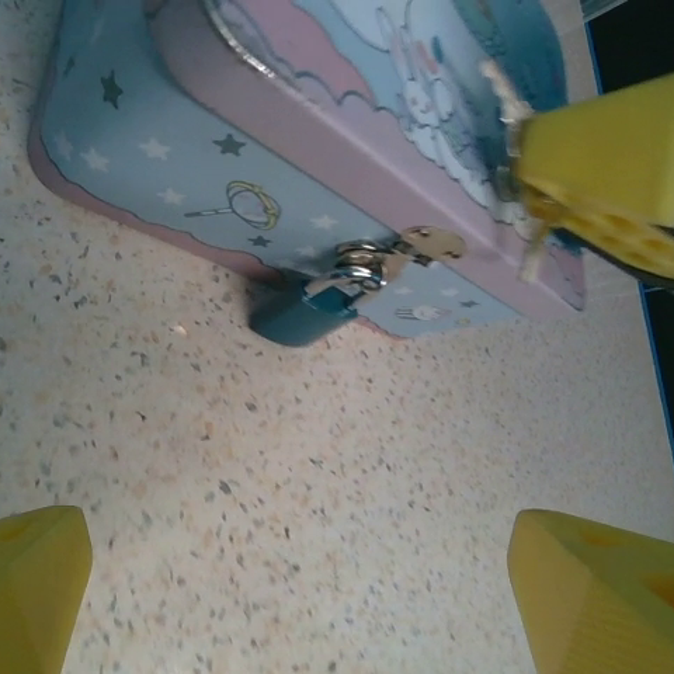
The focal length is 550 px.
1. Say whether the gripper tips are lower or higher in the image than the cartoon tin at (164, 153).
In the image, the gripper tips appear lower than the cartoon tin at (164, 153).
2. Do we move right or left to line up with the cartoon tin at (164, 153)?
From what I can see, left.
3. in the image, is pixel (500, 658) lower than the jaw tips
Yes.
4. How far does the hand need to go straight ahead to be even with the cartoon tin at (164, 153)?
56 millimetres from the fingertips.
